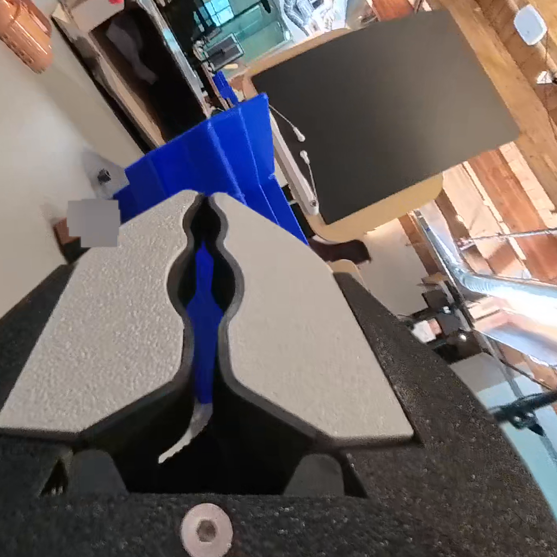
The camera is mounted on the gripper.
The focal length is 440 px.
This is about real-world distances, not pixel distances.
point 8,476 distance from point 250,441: 3.6 cm.
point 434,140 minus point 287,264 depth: 67.3 cm.
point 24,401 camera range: 6.5 cm.
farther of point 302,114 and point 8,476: Point 302,114.
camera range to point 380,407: 7.5 cm.
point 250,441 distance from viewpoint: 7.6 cm.
